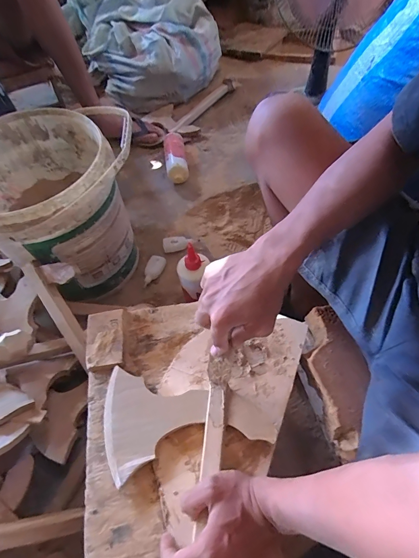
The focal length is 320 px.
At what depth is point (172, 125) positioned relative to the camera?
3.762ft

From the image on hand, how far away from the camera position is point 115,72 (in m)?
1.16

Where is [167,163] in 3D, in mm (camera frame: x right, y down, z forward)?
(-127, -349, 962)

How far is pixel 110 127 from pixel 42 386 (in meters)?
0.71

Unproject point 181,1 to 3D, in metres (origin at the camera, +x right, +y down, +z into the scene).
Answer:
(-0.100, -1.002, 1.148)

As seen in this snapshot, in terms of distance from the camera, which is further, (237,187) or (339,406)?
(237,187)

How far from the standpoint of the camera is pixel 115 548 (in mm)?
382

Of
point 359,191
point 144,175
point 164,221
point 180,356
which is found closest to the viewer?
point 359,191

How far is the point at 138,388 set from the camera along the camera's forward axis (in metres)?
0.46

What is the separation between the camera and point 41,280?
1.876 ft

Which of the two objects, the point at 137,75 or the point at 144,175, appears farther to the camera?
the point at 137,75

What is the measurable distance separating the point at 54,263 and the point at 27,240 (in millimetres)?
64

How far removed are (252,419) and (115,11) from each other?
1428 mm

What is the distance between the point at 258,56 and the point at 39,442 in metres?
1.55

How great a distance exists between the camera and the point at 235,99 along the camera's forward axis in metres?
1.24

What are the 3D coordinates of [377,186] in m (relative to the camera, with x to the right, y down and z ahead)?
(0.198, -0.109, 0.375)

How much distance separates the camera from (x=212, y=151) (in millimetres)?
1086

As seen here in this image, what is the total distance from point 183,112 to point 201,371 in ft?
3.42

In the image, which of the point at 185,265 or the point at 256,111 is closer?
the point at 256,111

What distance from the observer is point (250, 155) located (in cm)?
49.1

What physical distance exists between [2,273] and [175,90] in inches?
34.62

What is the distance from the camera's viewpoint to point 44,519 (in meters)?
0.46

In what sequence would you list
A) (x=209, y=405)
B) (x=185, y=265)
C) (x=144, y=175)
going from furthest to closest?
(x=144, y=175) > (x=185, y=265) > (x=209, y=405)
